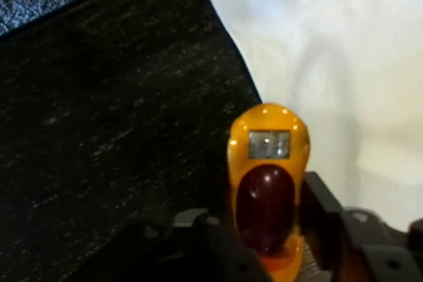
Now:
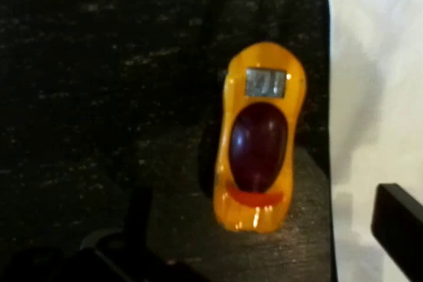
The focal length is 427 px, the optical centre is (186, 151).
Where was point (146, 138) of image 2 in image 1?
[133, 209]
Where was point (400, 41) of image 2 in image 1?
[310, 57]
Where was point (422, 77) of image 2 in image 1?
[340, 79]
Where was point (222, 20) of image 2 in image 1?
[160, 92]
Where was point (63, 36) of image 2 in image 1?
[37, 151]
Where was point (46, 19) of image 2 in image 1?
[19, 142]
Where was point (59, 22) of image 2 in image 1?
[29, 141]
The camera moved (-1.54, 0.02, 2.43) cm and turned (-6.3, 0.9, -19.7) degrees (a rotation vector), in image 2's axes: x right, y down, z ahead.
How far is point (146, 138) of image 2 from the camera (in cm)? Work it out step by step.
Match in image 1: (133, 209)
Lens distortion: small
Corrected for the turn = (133, 209) rotated by (6.3, -0.9, 19.7) degrees = (118, 140)
Disparity in x = 118 - 146 = -28 px
Pixels from centre = 118 - 186 = -68 px
Depth = (focal length * move right - pixels from centre * move ahead) / disparity = (427 * (-1.54) - (-68) * 2.43) / (-28) = (-657.58 - (-165.24)) / (-28) = -492.34 / (-28) = 17.6 cm
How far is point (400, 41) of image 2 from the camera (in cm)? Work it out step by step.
Match in image 1: (310, 57)
Lens distortion: small
Corrected for the turn = (310, 57) rotated by (6.3, -0.9, 19.7) degrees = (339, 56)
Disparity in x = 339 - 400 = -61 px
Pixels from centre = 339 - 186 = 153 px
Depth = (focal length * move right - pixels from centre * move ahead) / disparity = (427 * (-1.54) - 153 * 2.43) / (-61) = (-657.58 - 371.79) / (-61) = -1029.37 / (-61) = 16.9 cm
